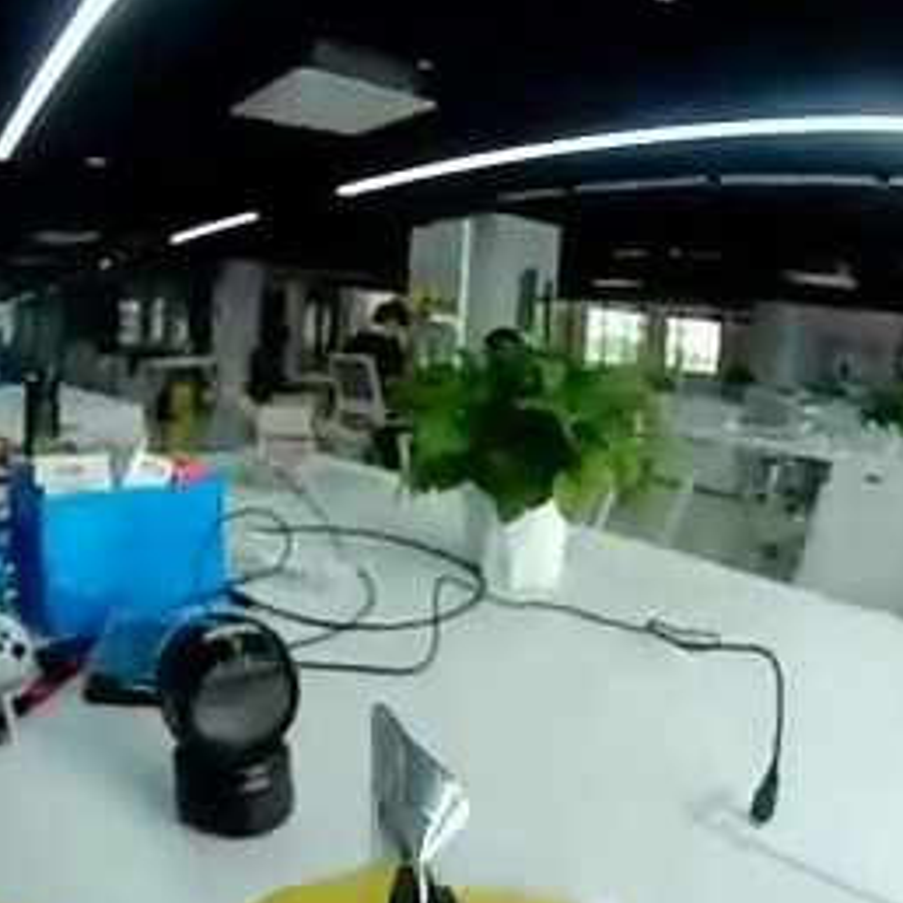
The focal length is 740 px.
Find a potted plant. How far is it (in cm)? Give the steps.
Pixel: (519, 432)
Edge pixels: (463, 492), (618, 367)
Span in the image = √((618 − 463)² + (492 − 367)²) = 199 px
Actual span ≈ 25.4 cm
Depth = focal length × actual span / span in the image = 740 × 25.4 / 199 = 94.5 cm
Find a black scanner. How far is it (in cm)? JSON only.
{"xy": [232, 722], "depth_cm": 42.4}
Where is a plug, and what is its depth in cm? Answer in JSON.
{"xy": [764, 792], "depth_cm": 46.1}
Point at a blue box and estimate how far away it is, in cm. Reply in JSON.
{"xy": [117, 547], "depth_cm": 70.8}
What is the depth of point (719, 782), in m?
0.521
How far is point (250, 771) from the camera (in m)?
0.432
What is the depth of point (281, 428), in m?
1.454
